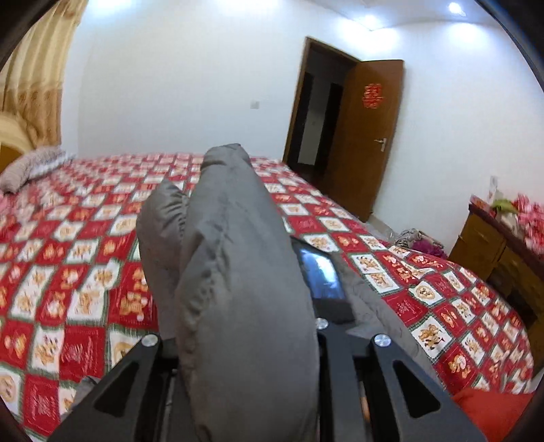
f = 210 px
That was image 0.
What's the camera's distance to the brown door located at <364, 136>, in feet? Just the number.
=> 6.6
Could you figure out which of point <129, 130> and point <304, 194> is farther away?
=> point <129, 130>
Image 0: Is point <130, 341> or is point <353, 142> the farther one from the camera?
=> point <353, 142>
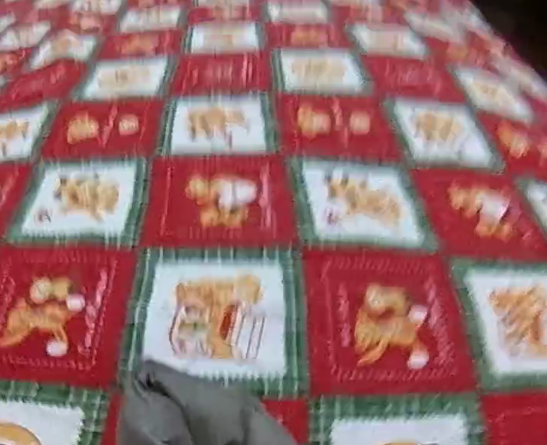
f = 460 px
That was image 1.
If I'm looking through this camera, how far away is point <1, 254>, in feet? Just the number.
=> 0.9
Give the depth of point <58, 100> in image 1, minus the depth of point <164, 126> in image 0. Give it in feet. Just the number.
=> -4.6
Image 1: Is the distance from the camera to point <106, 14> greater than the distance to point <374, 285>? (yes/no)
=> yes
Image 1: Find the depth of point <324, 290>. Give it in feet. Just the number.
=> 0.9
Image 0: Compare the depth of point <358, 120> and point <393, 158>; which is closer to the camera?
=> point <393, 158>
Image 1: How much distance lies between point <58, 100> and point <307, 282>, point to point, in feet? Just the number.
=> 1.0
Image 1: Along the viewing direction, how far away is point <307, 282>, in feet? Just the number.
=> 0.9
